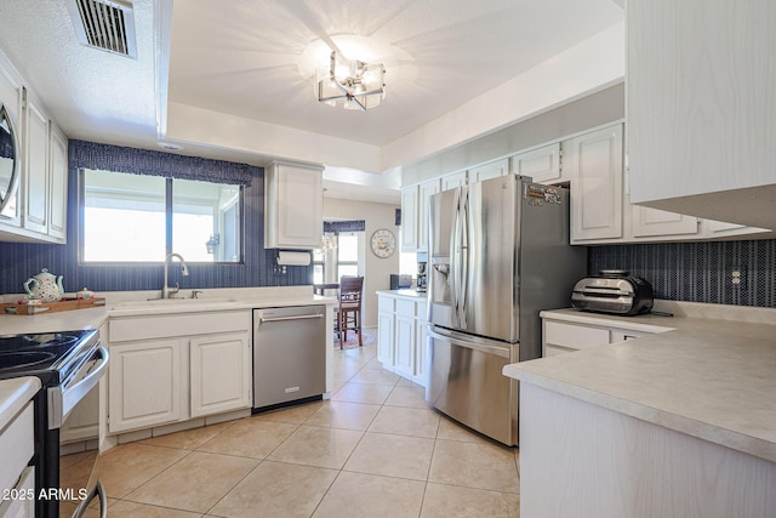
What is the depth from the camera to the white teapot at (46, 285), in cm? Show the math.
Opposite edges: (23, 285), (63, 285)
Real size across the line of sight: about 26.1 cm
Size in the image = 63 - 23 = 40 px
Focal length: about 360 px
Distance from the camera = focal length * real size / size in the image = 360 * 26.1 / 40 = 234.9 cm
